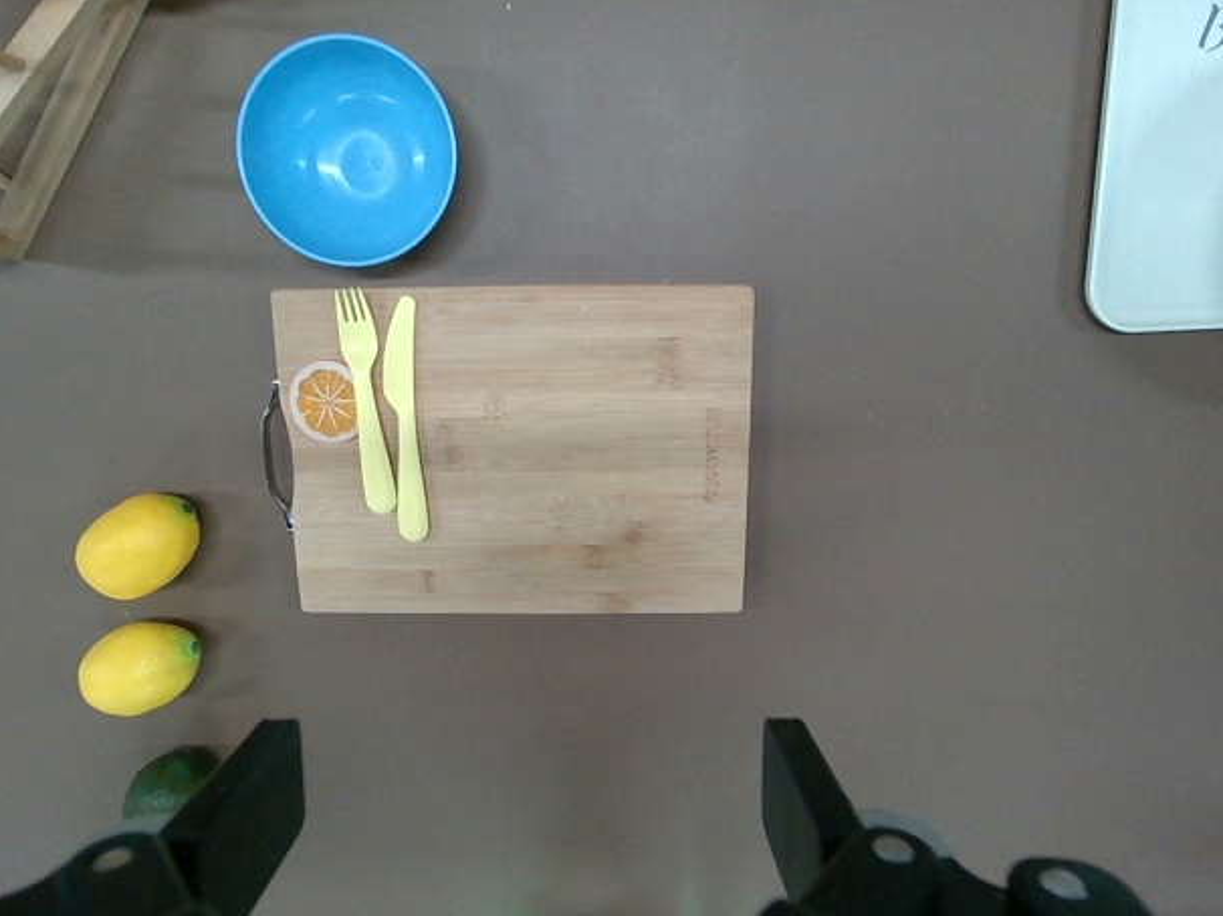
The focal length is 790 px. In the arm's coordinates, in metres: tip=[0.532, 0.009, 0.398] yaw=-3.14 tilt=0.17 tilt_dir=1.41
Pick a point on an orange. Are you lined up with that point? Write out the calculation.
Orange: pixel (323, 410)
Spot straight below the gripper: (583, 389)
Error right in the image ≈ -0.181 m
Error up in the image ≈ -0.012 m
Image right, in the arm's axes = (cos(yaw), sin(yaw)) = (cos(-3.14), sin(-3.14)) = (-1.000, -0.002)
Image up, in the arm's axes = (-sin(yaw), cos(yaw)) = (0.002, -1.000)
Move = error right × image right + error up × image up = -0.181 × (-1.000, -0.002) + (-0.012) × (0.002, -1.000) = (0.181, 0.012) m
Goal = tip + move = (0.532, 0.009) + (0.181, 0.012) = (0.713, 0.021) m
Distance to move = √(0.181² + 0.012²) = 0.181 m
Lined up (within 0.02 m)? 0.181 ≥ 0.02, so no
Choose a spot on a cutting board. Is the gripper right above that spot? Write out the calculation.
Cutting board: pixel (588, 410)
Spot straight below the gripper: (583, 389)
Error right in the image ≈ 0.004 m
Error up in the image ≈ -0.015 m
Image right, in the arm's axes = (cos(yaw), sin(yaw)) = (cos(-3.14), sin(-3.14)) = (-1.000, -0.002)
Image up, in the arm's axes = (-sin(yaw), cos(yaw)) = (0.002, -1.000)
Move = error right × image right + error up × image up = 0.004 × (-1.000, -0.002) + (-0.015) × (0.002, -1.000) = (-0.004, 0.015) m
Goal = tip + move = (0.532, 0.009) + (-0.004, 0.015) = (0.528, 0.024) m
Distance to move = √((-0.004)² + 0.015²) = 0.016 m
Lined up (within 0.02 m)? 0.016 < 0.02, so yes
